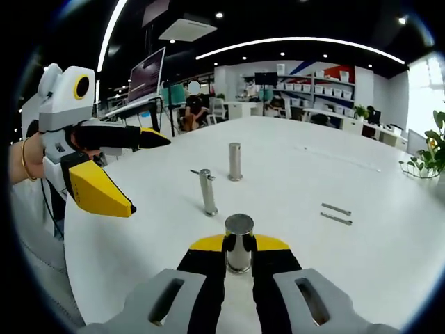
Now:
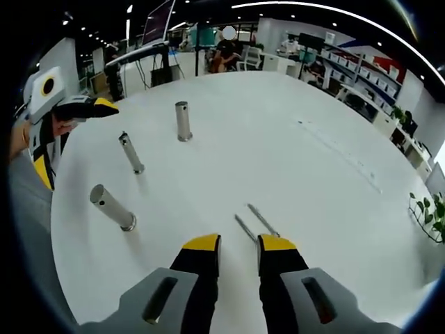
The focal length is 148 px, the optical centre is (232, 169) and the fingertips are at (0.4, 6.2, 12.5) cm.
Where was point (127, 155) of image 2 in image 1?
[203, 195]
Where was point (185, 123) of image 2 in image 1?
[237, 163]
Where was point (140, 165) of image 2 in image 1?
[213, 208]
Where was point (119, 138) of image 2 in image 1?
[201, 174]
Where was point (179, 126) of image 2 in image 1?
[231, 167]
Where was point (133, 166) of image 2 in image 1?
[206, 208]
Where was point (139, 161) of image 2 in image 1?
[213, 203]
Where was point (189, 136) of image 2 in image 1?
[240, 175]
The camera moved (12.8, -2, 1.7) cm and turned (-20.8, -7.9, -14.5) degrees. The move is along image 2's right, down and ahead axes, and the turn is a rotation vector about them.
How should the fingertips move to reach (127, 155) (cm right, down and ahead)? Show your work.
In image 1: (203, 195)
Lens distortion: too large to triangulate
Depth ≈ 15.4 cm
Right of the camera ≈ -13.4 cm
Down from the camera ≈ -1.8 cm
From the fingertips = (right, down, depth) − fingertips = (-13.4, -1.8, 15.4) − (0.4, 6.2, 12.5) = (-13.8, -8.0, 2.9) cm
Would closing now pinch that exact spot? no
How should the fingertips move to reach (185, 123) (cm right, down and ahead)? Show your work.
In image 1: (237, 163)
Lens distortion: small
Corrected for the turn = (237, 163) rotated by (20.8, 7.9, 14.5) degrees = (268, 110)
Shift in x = 268 − 185 = 83 px
Pixels from centre = 268 − 232 = 36 px
Depth = (focal length × move right − pixels from centre × move ahead) / shift = (148 × 12.8 − 36 × 1.7) / 83 = (1894.4 − 61.2) / 83 = 1833.2 / 83 = 22.1 cm
Right of the camera ≈ -7.5 cm
Down from the camera ≈ -7.4 cm
From the fingertips = (right, down, depth) − fingertips = (-7.5, -7.4, 22.1) − (0.4, 6.2, 12.5) = (-7.9, -13.6, 9.6) cm
Would closing now pinch that exact spot? no
